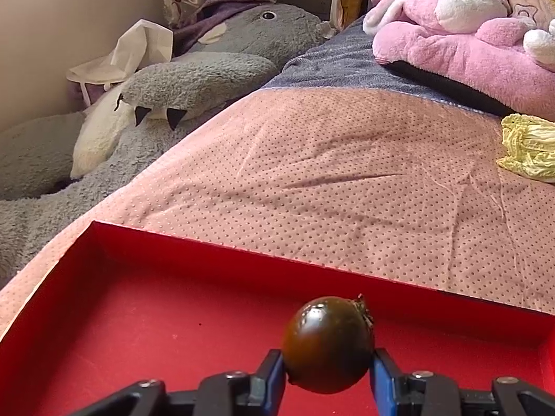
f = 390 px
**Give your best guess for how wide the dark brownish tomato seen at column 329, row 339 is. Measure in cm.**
3.3 centimetres

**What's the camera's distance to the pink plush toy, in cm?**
49.8 centimetres

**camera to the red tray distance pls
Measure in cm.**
23.0 centimetres

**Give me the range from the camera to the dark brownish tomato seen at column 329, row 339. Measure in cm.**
13.2 centimetres

